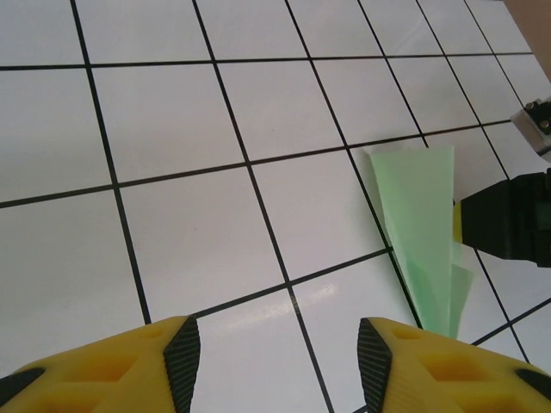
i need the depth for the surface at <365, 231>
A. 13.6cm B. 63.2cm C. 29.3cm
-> C
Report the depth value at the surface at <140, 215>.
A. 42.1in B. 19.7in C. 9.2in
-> C
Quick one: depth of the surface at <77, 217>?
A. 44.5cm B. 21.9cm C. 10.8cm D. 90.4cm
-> B
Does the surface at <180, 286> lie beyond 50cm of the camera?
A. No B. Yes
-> A
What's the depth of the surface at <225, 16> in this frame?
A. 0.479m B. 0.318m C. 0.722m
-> B
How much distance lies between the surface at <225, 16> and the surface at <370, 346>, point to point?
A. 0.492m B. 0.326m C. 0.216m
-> B
